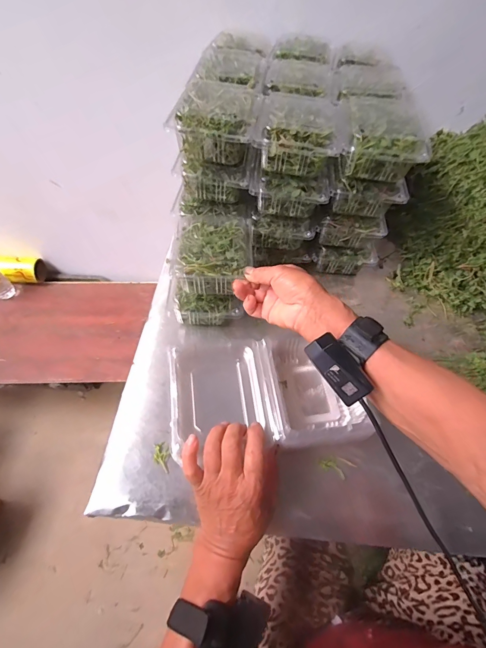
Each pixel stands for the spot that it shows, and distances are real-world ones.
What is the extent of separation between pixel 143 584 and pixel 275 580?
0.741m

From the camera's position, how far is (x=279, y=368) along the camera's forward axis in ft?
1.519

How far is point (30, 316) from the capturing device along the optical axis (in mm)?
1139

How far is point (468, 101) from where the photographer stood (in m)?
0.744

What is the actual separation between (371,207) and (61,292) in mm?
1074

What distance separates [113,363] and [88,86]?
2.451 ft

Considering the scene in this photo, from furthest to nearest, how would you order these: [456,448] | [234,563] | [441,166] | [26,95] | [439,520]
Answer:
[26,95], [441,166], [439,520], [234,563], [456,448]

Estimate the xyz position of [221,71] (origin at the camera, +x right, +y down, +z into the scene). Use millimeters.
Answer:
(-33, -393, 529)

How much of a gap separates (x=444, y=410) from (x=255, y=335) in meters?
0.287

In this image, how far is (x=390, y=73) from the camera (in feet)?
1.901

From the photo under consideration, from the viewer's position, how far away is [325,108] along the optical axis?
1.615 ft

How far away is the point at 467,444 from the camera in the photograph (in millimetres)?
288

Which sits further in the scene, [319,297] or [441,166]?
[441,166]

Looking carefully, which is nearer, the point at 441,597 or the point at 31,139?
the point at 441,597

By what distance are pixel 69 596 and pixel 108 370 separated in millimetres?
634

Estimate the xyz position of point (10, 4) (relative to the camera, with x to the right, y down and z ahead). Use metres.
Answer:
(-0.485, -0.667, 0.708)

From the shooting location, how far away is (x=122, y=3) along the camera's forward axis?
74.8 cm

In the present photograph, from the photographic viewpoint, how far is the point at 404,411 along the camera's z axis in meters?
0.324

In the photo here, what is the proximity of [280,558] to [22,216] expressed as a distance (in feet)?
4.199

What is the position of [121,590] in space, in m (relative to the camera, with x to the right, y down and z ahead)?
(-0.351, 0.768, 0.978)

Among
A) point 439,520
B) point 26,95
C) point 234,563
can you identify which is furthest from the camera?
point 26,95

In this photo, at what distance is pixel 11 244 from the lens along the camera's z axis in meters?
1.225
